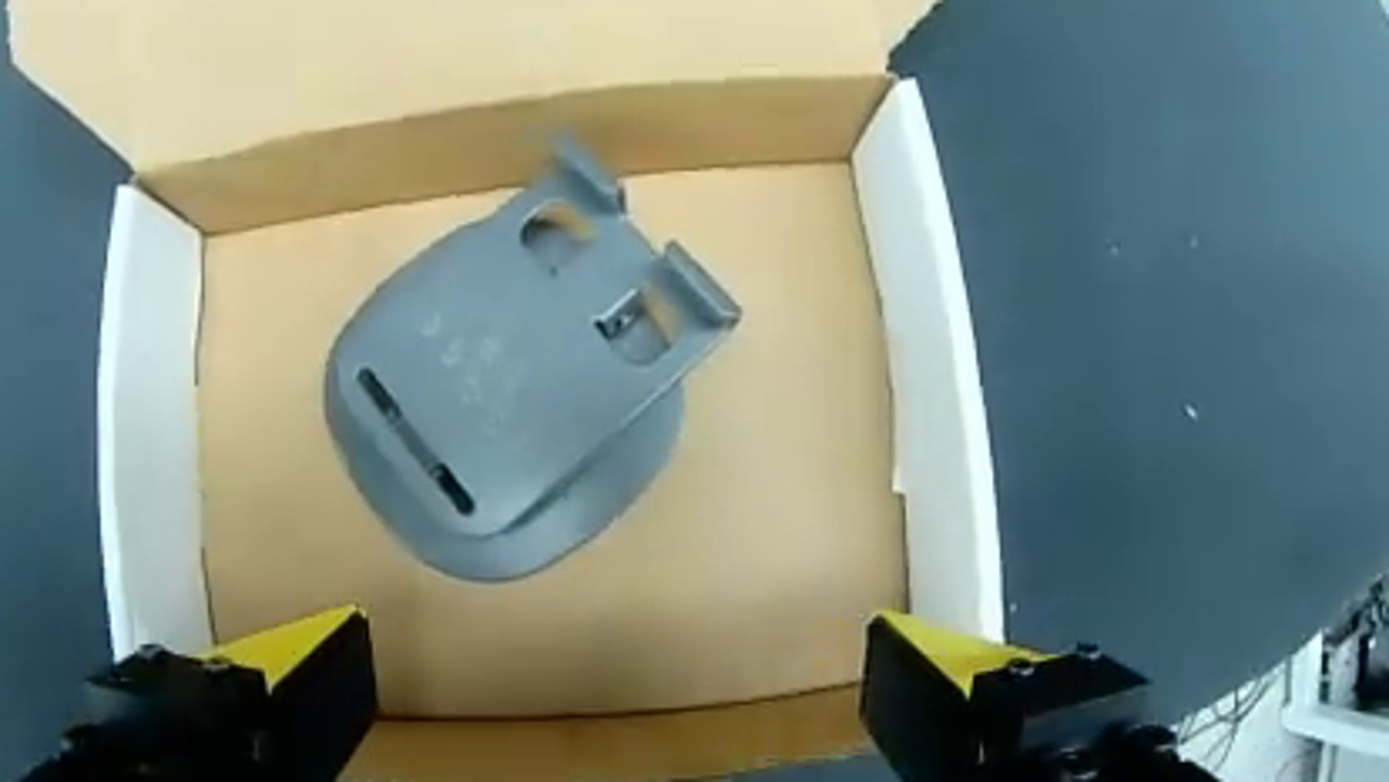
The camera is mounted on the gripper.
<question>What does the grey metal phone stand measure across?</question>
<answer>about 9.0 centimeters</answer>
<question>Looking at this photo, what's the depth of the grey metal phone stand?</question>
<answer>about 15.2 centimeters</answer>
